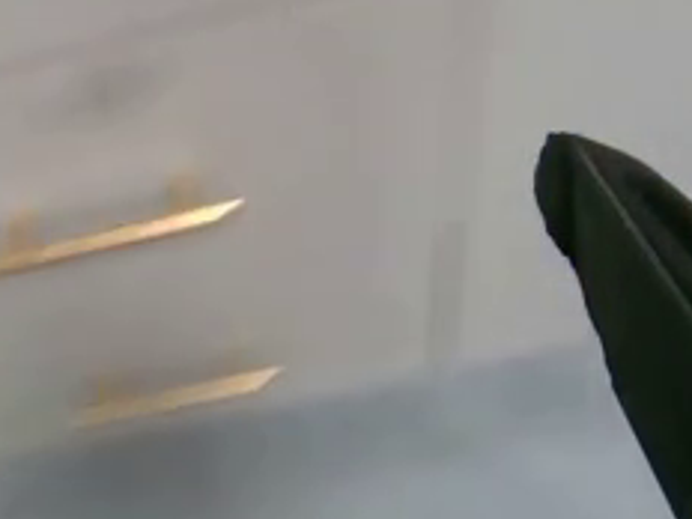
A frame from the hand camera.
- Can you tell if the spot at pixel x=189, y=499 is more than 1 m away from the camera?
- no
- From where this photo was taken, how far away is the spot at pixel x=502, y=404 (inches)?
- 35.2 in
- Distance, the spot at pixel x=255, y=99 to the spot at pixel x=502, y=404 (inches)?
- 20.2 in
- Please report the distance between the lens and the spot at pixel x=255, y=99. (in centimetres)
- 44.8 cm
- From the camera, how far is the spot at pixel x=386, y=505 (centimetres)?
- 86.4 cm
